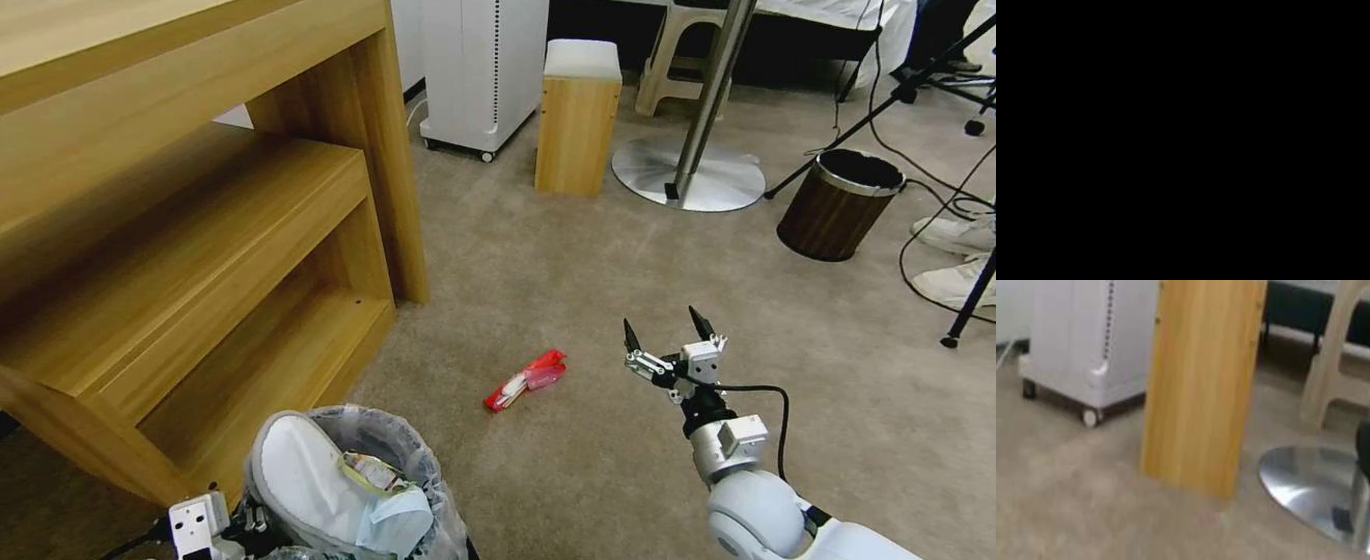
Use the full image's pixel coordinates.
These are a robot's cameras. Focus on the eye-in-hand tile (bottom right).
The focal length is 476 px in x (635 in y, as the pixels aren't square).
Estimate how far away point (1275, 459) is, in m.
1.364
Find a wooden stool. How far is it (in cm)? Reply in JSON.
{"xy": [1205, 364], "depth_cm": 105.6}
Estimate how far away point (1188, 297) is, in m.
1.038
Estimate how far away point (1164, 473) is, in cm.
116.2
